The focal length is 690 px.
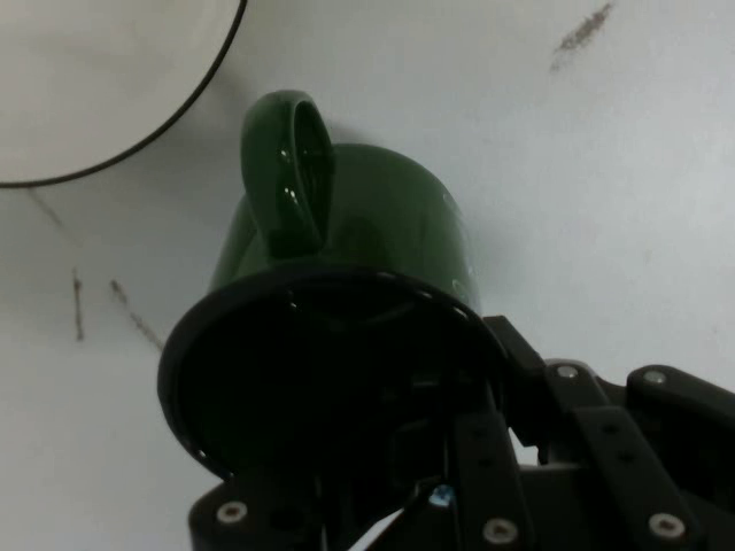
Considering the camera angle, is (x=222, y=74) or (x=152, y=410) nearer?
(x=222, y=74)

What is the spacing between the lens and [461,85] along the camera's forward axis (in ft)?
0.832

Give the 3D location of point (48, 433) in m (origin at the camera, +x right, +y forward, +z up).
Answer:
(-0.138, 0.303, -0.069)

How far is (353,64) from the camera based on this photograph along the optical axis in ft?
0.832

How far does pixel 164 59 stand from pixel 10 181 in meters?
0.071

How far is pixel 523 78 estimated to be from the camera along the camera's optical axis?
252 millimetres

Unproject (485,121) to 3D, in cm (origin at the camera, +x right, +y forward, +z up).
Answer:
(4.3, 25.7, 5.7)

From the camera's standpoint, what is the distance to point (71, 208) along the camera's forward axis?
27.4 cm

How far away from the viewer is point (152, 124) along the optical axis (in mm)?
253

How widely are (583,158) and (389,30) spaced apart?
3.36 inches

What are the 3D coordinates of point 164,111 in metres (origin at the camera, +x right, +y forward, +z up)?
(-0.073, 0.252, 0.059)

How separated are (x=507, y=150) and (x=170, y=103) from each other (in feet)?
0.407

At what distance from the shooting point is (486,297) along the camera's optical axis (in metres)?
0.275

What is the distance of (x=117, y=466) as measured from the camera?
1.004 feet

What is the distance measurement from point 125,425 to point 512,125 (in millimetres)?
202

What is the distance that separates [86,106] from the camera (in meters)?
0.257

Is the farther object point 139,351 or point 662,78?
point 139,351

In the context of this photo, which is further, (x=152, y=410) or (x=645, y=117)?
(x=152, y=410)

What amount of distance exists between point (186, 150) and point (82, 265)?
0.065 meters

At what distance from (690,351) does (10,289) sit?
0.274 meters

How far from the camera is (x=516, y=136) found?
258 mm
